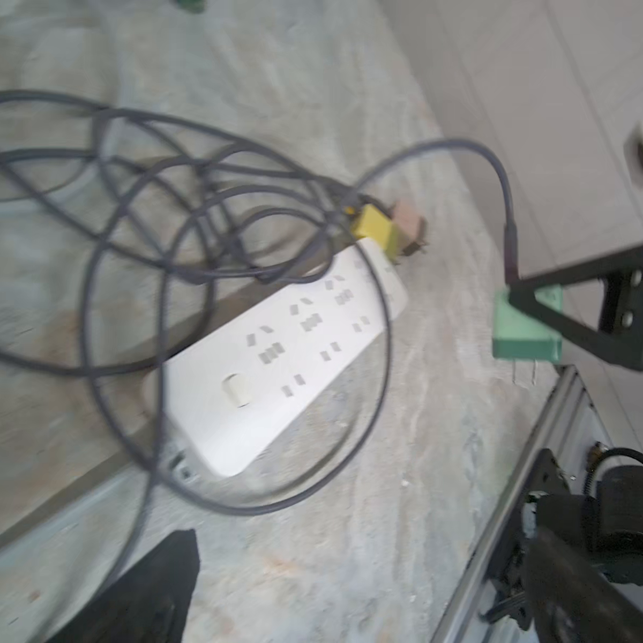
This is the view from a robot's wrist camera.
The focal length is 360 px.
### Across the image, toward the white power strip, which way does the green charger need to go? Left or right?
left

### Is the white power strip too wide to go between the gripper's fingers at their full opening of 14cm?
no

